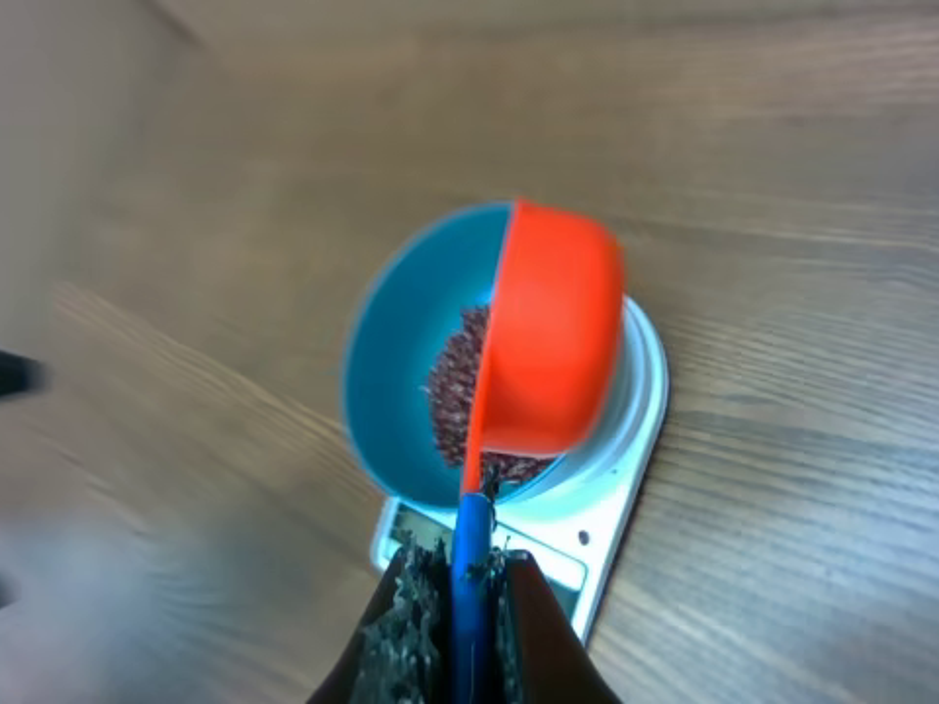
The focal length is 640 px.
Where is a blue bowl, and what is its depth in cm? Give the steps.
Position in the image: (437, 280)
Edge pixels: (390, 492), (440, 221)
Size in pixels = √((440 − 390)² + (492 − 221)²) = 276 px
Actual size ≈ 15.5 cm
Distance from the camera = focal length × actual size / size in pixels = 640 × 15.5 / 276 = 35.9 cm
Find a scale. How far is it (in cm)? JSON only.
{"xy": [562, 519], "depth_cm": 35.5}
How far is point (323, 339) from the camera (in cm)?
54.2
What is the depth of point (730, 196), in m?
0.396
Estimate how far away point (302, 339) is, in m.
0.555
